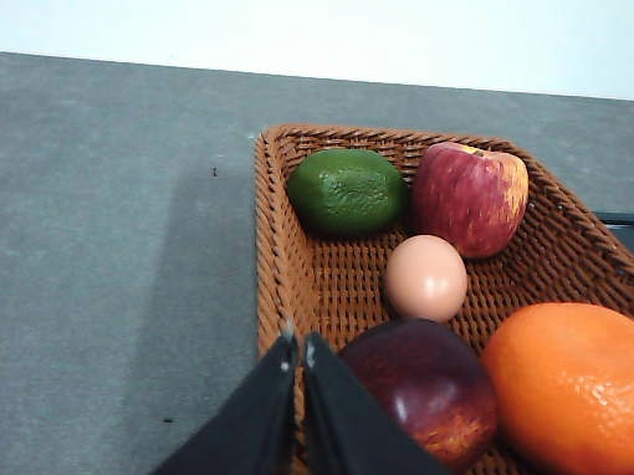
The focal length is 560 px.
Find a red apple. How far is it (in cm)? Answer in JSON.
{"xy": [471, 198], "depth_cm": 33.6}
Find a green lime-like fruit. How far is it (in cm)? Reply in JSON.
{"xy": [347, 190], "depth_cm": 34.9}
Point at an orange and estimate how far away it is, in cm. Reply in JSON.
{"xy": [586, 388], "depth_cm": 20.7}
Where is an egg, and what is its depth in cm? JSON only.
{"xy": [425, 276], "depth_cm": 29.1}
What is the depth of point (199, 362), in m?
0.286
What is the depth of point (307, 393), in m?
0.104
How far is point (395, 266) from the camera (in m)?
0.304
